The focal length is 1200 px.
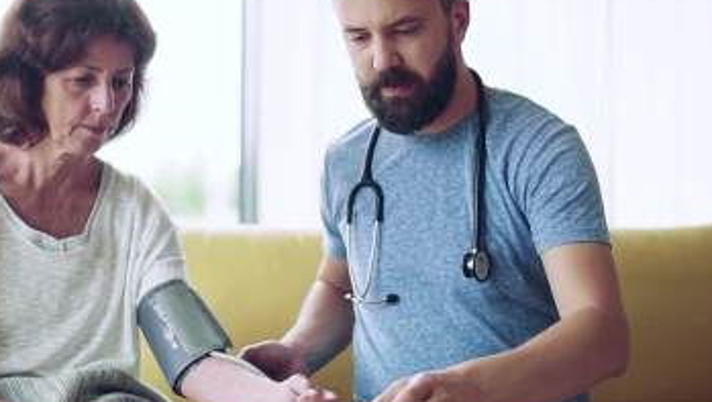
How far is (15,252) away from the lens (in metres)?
1.95

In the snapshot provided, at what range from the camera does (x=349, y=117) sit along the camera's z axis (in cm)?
354

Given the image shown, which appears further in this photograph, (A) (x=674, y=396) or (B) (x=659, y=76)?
(B) (x=659, y=76)

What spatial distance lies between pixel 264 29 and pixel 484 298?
1824 mm

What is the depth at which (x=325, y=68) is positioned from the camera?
3.53 m

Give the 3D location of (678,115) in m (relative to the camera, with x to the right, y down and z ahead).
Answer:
(1.01, -0.27, 3.87)

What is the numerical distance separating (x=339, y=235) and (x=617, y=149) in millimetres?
1900

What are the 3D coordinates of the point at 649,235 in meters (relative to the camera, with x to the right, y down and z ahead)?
(0.70, 0.08, 2.94)

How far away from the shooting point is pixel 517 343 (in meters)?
1.86

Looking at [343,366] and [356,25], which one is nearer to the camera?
[356,25]

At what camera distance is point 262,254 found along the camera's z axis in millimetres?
2645

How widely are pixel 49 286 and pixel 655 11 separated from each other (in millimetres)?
2513

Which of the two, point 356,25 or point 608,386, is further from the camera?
point 608,386

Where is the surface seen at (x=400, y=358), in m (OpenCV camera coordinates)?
(0.07, 0.25, 1.92)

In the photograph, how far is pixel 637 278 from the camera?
2847 millimetres

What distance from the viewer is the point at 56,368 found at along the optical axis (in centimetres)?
194

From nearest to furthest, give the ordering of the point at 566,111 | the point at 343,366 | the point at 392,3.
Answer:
the point at 392,3, the point at 343,366, the point at 566,111

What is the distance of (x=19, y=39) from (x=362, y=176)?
62cm

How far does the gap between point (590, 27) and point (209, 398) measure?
232 centimetres

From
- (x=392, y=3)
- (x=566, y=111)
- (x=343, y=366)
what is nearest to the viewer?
(x=392, y=3)

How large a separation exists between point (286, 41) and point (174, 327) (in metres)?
1.73

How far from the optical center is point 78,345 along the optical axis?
1.97 m

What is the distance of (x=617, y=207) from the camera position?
3829 millimetres
